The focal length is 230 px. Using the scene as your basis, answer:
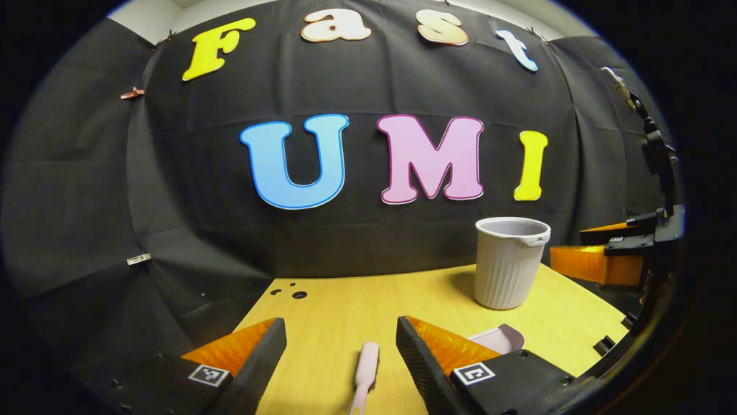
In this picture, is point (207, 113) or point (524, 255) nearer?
point (524, 255)

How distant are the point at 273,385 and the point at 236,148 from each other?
77.2cm

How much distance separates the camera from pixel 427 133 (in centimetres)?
70.9

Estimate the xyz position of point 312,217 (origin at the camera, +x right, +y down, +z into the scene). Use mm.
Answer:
(-186, 39, 746)

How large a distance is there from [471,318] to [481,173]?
55.0 centimetres

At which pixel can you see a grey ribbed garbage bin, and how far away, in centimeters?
[509, 262], 50.1 centimeters

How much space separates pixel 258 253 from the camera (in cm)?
75.6

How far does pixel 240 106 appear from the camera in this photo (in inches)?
24.25

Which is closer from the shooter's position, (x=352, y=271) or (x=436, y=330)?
(x=436, y=330)

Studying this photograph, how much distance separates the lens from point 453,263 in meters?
0.851

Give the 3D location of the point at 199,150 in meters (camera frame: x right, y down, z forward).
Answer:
(-0.590, -0.243, 0.630)

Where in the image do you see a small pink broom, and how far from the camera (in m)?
(364,380), 0.302 m

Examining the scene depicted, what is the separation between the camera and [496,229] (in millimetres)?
666

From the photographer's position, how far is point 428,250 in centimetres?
82.0

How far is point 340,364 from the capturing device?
38.2cm

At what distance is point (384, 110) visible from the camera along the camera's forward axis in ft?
2.228

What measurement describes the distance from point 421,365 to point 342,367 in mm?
413

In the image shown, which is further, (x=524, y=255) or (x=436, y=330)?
(x=524, y=255)

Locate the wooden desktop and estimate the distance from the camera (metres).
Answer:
[340,306], 0.637 metres

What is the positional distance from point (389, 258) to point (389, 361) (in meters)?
0.455
